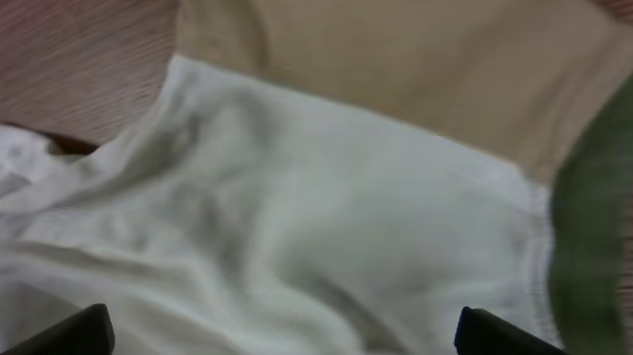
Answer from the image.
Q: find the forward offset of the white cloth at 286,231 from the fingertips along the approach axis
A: 4 centimetres
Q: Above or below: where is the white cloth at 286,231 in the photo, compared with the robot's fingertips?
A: above
